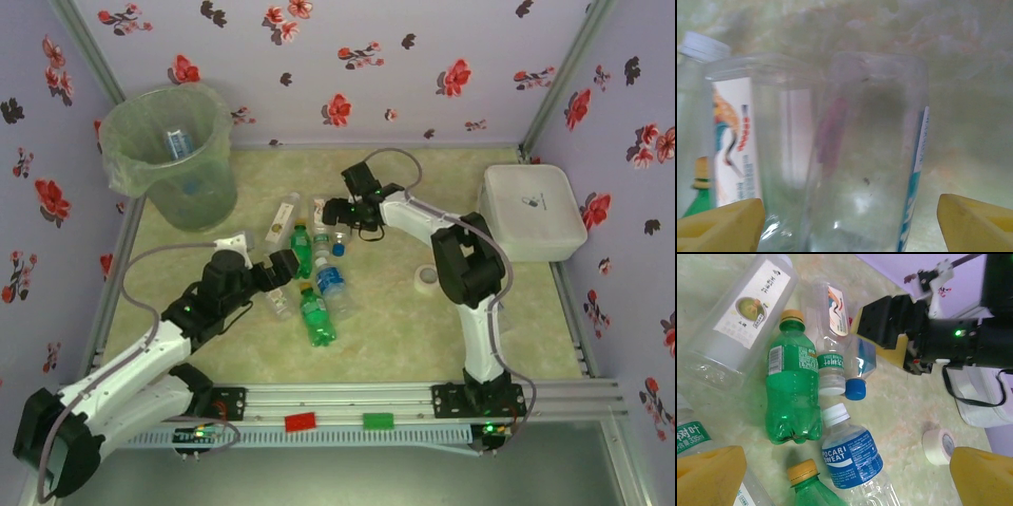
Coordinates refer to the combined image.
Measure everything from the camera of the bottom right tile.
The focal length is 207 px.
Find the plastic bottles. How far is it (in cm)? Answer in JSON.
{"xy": [793, 391], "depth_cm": 21.1}
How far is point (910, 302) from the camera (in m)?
0.241
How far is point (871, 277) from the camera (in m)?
0.524
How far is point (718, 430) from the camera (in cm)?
20.0
